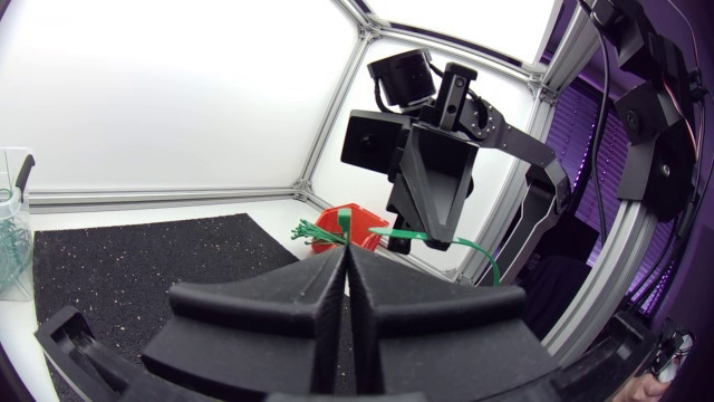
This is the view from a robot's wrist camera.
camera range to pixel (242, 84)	63 cm
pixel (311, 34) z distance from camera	72 cm
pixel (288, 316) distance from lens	4 cm
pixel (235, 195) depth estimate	75 cm
